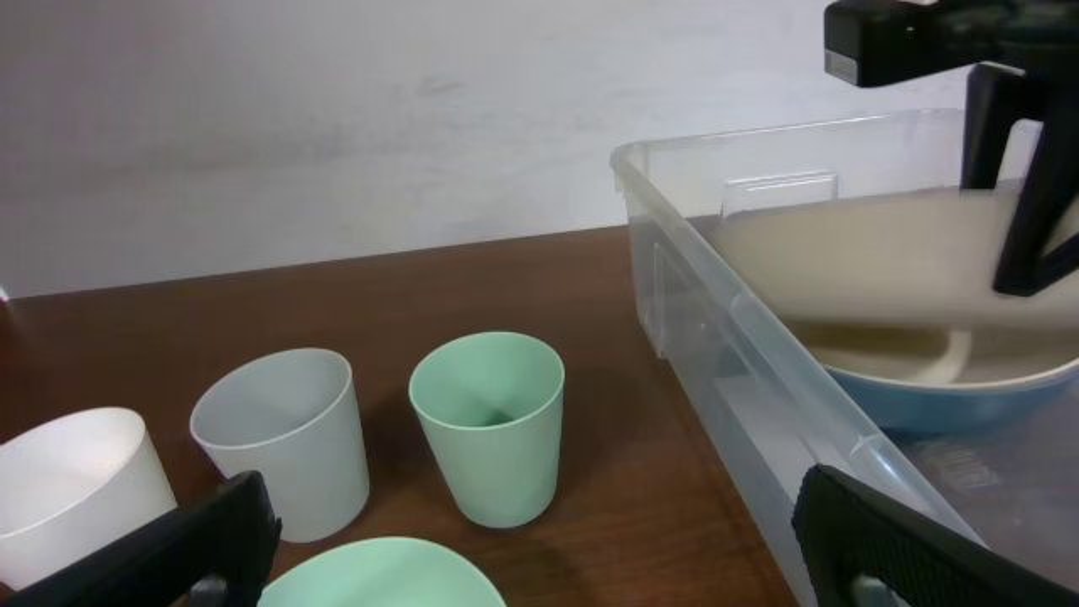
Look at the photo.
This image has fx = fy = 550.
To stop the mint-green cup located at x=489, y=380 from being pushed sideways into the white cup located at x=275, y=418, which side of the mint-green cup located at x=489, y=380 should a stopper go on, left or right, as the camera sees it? left
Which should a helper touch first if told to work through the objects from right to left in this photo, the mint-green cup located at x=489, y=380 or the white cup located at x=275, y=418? the mint-green cup
